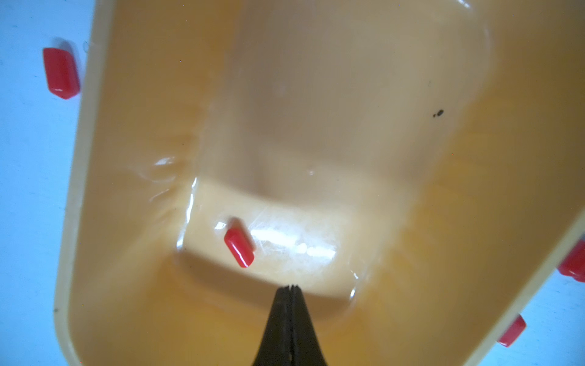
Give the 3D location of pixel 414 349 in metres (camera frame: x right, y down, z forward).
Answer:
(0.064, 0.082, 0.105)

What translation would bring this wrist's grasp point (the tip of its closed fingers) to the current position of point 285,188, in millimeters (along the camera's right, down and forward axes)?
(-3, -45, 38)

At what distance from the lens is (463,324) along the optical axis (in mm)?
89

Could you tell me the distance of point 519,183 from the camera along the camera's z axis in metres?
0.09

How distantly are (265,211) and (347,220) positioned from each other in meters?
0.06

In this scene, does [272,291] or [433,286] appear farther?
[272,291]

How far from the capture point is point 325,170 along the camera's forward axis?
0.426 feet

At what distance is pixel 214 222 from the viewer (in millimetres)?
140

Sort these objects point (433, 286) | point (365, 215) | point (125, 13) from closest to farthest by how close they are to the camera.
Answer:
point (125, 13) < point (433, 286) < point (365, 215)

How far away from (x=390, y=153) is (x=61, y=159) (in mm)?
210

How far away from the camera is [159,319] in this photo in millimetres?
121

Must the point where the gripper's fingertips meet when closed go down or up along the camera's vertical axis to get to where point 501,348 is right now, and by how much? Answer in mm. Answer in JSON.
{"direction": "down", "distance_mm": 74}

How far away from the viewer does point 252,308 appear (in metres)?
0.15

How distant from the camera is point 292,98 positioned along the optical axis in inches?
4.74

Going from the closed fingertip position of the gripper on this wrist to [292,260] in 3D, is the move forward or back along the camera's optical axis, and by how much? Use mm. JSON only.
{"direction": "forward", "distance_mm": 50}

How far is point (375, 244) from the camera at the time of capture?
0.14 meters

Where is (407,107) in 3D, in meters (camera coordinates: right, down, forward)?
(0.069, -0.039, 0.120)

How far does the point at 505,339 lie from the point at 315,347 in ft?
0.64

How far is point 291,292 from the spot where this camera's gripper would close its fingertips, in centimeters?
0.8

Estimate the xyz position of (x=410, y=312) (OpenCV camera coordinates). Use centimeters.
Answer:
(6.7, 6.9, 11.4)

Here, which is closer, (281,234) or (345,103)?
(345,103)

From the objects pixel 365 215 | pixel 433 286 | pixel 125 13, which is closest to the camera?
pixel 125 13

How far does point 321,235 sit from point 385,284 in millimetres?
51

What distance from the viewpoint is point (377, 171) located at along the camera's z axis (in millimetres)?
129

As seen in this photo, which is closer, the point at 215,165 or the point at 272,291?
the point at 215,165

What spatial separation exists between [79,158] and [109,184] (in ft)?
0.05

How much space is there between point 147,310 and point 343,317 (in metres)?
0.13
